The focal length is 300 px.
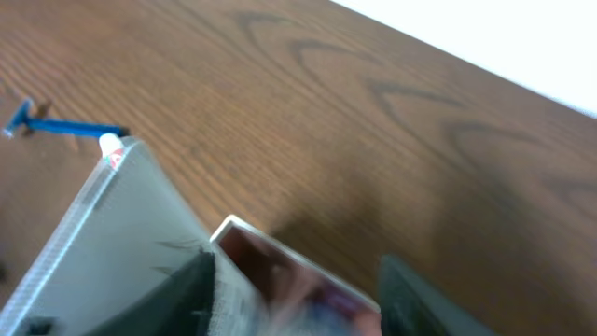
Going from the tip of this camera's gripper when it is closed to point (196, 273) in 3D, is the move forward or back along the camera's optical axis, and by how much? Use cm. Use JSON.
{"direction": "back", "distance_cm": 1.7}

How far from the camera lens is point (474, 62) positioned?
0.350 m

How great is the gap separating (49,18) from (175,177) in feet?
1.048

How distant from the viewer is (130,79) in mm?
350

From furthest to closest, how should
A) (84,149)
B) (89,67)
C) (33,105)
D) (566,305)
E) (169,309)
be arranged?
(89,67), (33,105), (84,149), (566,305), (169,309)

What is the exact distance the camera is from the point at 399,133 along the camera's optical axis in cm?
31.1

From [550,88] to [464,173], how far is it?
145 millimetres

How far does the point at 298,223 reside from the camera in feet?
0.888

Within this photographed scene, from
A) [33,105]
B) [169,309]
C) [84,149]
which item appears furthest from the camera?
[33,105]

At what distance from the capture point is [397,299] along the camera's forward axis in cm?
7.8

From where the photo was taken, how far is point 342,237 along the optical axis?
264 mm

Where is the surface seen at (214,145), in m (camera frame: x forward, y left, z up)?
(0.308, 0.083, 0.022)

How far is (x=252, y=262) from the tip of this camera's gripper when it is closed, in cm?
16.5

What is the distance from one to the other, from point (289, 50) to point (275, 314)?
287mm

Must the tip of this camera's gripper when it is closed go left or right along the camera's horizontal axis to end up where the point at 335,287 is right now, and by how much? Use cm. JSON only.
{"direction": "right", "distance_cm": 3.2}

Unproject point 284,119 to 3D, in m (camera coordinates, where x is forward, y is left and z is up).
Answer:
(0.321, 0.012, 0.049)

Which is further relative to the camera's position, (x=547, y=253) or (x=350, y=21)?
(x=350, y=21)

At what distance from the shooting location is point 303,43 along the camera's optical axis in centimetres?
37.2

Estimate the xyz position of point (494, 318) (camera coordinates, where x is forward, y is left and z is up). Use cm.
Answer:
(23.4, -15.5, -11.9)

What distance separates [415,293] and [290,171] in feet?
0.753

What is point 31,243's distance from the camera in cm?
26.5

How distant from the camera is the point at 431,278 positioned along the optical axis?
0.248 meters

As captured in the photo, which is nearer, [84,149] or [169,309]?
[169,309]

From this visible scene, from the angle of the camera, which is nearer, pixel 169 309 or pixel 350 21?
pixel 169 309

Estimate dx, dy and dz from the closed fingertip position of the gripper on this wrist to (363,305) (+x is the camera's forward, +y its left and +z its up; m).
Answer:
(0.140, -0.053, -0.074)

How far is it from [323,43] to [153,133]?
0.224 m

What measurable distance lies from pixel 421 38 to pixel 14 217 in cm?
47.0
